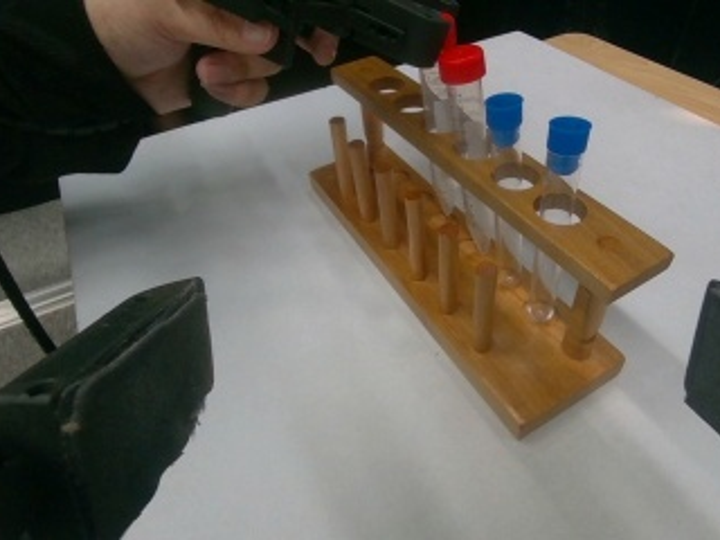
The depth of the surface at (70, 217) is 0.393 meters.
The depth of the surface at (248, 291) is 0.314 meters.
The depth of the surface at (498, 406) is 0.228 meters.
